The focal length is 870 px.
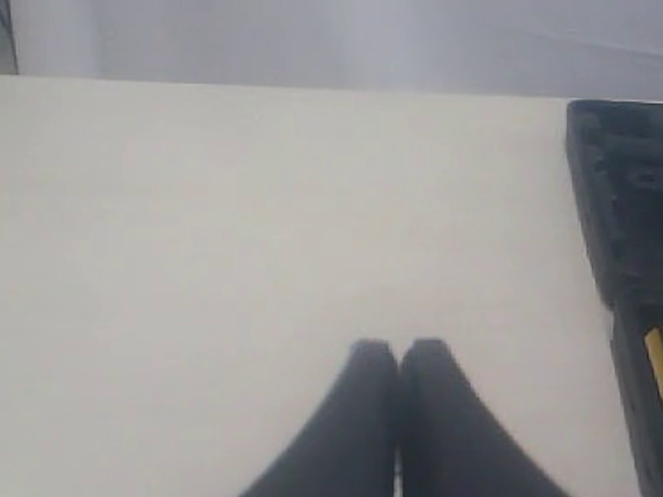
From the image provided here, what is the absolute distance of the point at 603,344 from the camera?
42.9 centimetres

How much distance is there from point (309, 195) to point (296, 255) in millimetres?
66

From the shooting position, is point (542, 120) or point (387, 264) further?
point (542, 120)

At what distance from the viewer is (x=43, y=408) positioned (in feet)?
1.30

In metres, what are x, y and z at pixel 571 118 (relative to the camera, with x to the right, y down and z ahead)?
(0.165, -0.089, 0.588)

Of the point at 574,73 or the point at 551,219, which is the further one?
the point at 574,73

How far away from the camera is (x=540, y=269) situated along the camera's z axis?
1.584ft

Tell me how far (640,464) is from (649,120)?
30.5 cm

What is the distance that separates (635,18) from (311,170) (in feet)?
1.87

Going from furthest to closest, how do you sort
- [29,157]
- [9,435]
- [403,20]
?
[403,20], [29,157], [9,435]

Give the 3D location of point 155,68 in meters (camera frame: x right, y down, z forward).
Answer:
(-0.190, -0.196, 0.961)

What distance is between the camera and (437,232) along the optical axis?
516 mm

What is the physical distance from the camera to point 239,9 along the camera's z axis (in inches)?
36.26

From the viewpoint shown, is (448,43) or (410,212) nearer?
(410,212)

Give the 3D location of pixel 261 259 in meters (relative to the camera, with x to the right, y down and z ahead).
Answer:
(-0.039, 0.006, 0.490)

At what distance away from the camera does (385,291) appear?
18.42 inches

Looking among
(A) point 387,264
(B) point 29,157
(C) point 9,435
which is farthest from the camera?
(B) point 29,157

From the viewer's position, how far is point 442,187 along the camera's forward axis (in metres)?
0.56

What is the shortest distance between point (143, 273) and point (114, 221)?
5.6 cm

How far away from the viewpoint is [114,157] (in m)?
0.58

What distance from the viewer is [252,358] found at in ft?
1.38

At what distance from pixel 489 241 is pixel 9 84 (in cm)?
38.9

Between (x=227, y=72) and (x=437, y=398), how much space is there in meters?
0.90
